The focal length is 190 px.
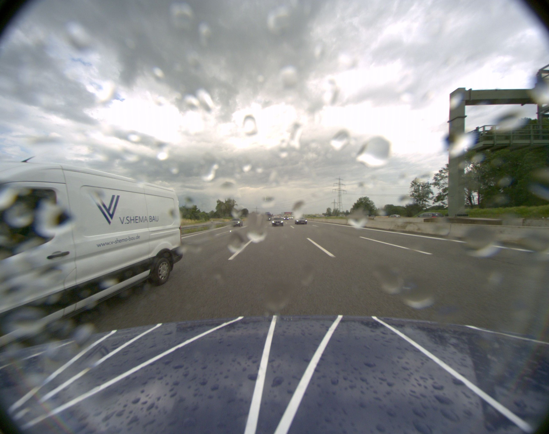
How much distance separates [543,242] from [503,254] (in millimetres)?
1993

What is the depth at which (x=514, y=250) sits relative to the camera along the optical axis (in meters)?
7.77

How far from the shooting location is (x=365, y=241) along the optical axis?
11.6 metres

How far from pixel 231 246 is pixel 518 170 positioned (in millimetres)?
89273

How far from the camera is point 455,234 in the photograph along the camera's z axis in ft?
37.1

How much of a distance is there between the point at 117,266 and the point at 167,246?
1567mm

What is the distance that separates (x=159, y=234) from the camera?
4.50 metres

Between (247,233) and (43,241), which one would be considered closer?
(43,241)

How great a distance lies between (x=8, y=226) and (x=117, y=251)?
1.22 meters

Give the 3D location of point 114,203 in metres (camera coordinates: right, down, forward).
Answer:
(-2.80, -0.28, 3.34)

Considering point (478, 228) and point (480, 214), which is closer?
point (478, 228)

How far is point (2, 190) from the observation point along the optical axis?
2.14 meters

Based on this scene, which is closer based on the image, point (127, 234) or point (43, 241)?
point (43, 241)

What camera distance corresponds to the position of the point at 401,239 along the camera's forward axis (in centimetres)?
1186

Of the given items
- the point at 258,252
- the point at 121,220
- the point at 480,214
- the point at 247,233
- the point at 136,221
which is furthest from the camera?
the point at 480,214

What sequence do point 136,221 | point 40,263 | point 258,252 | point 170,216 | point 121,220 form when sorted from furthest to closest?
point 258,252 > point 170,216 > point 136,221 > point 121,220 > point 40,263

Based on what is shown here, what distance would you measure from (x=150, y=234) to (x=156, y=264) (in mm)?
721

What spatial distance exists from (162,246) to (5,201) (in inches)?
107

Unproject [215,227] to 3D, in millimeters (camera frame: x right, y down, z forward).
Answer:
(-10668, 1402, 34242)

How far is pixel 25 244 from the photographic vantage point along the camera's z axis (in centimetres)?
232

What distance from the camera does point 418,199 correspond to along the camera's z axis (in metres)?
78.5

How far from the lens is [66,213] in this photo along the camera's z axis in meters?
2.58

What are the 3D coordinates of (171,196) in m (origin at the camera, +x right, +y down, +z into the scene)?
(-2.85, -0.62, 5.30)
